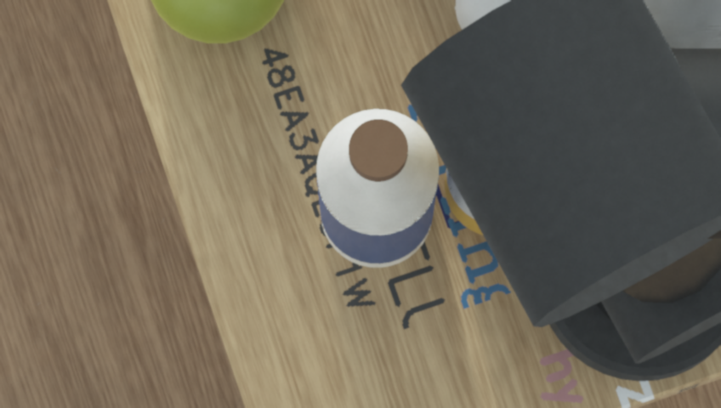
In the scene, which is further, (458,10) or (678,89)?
(458,10)

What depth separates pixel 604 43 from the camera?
0.939 m

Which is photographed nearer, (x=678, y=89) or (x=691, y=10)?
(x=678, y=89)

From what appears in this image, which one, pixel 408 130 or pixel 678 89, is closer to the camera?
pixel 678 89

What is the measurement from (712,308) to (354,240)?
212 millimetres

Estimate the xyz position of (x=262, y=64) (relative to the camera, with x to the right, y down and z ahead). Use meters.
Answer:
(-0.057, -0.081, 1.621)

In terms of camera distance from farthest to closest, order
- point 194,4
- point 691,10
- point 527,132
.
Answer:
point 194,4, point 691,10, point 527,132

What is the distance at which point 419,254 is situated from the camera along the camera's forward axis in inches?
63.09

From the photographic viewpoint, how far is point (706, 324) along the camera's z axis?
145.0 cm

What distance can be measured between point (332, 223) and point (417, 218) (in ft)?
0.189

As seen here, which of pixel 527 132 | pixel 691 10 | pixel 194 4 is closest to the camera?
pixel 527 132

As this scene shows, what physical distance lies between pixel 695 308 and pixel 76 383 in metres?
0.954

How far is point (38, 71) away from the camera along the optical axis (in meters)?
2.321

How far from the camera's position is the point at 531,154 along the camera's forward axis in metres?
0.935

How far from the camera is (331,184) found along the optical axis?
4.795 feet

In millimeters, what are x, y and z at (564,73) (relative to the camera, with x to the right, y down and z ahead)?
(68, -43, 934)

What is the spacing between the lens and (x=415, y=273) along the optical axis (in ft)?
5.251

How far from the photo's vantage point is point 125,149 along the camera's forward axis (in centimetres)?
231.0

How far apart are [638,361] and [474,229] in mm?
174

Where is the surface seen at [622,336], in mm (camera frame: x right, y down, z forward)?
(135, 68, 1453)

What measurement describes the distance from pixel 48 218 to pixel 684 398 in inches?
21.14

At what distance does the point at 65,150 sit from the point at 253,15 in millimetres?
765

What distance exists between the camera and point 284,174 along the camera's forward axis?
5.283ft
